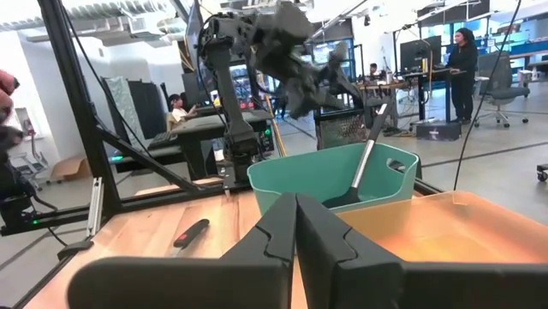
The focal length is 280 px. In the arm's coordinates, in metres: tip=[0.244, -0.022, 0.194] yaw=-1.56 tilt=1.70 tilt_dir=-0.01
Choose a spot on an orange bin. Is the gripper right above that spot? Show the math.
Orange bin: at (449, 227)
Going straight down, the gripper lands: below the picture
Gap right in the picture ≈ 0.245 m
Gap up in the picture ≈ 0.298 m
Picture right, in the arm's axes = (cos(yaw), sin(yaw)) = (cos(-1.56), sin(-1.56)) = (0.011, -1.000)
Picture up, in the arm's axes = (-sin(yaw), cos(yaw)) = (1.000, 0.011)
Move = gap right × picture right + gap up × picture up = 0.245 × (0.011, -1.000) + 0.298 × (1.000, 0.011) = (0.301, -0.242) m
Target = tip + move = (0.244, -0.022) + (0.301, -0.242) = (0.545, -0.264) m
Length of the move = √(0.301² + (-0.242)²) = 0.386 m
Lined up (within 0.02 m)? 0.386 ≥ 0.02, so no
